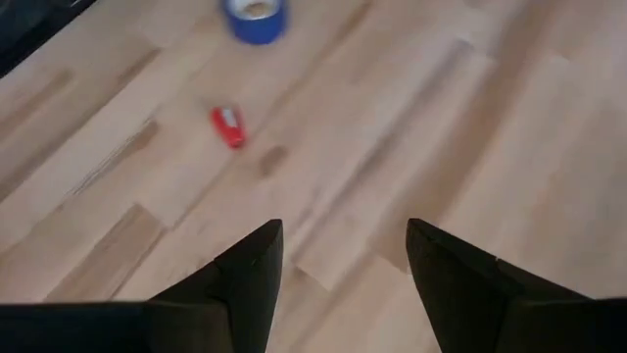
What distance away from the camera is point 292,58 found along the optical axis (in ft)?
1.03

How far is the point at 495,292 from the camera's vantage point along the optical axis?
0.200 ft

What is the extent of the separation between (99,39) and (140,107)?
0.09m

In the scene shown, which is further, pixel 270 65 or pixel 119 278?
pixel 270 65

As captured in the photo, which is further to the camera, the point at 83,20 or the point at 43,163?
the point at 83,20

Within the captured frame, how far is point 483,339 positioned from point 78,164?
32.9 centimetres

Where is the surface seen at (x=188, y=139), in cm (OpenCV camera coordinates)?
(-11.9, -3.3, 28.8)

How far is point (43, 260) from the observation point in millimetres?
256

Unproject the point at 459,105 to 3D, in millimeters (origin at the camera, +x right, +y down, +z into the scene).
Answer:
(138, -69, 309)

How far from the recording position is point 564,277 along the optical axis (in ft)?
0.88

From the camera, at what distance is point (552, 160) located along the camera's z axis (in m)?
0.30

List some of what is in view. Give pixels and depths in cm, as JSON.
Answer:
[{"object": "blue tape roll", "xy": [255, 18], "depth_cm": 30.9}, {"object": "small red stapler", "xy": [227, 125], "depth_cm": 27.6}]

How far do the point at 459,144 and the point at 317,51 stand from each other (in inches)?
6.52

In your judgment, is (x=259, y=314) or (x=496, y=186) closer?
(x=259, y=314)

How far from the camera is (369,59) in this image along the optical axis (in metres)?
0.32

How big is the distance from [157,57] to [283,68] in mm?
125

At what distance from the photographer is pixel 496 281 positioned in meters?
0.06

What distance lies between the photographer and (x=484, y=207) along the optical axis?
0.28m
